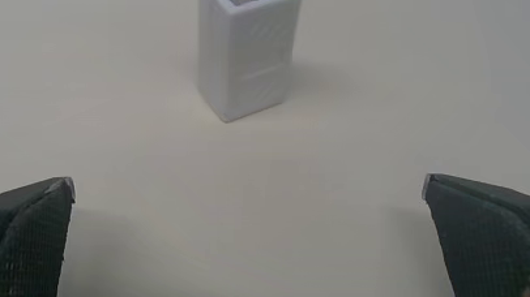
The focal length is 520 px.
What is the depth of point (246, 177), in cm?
11.9
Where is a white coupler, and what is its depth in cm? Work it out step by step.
Position in the image: (246, 46)
Edge pixels: (198, 41), (292, 45)
Size in pixels = √((292 - 198)² + (45 - 41)²) = 94 px
Actual size ≈ 2.3 cm
Depth = focal length · actual size / size in pixels = 520 · 2.3 / 94 = 12.7 cm
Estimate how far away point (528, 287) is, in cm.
6.8
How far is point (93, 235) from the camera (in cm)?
10.7
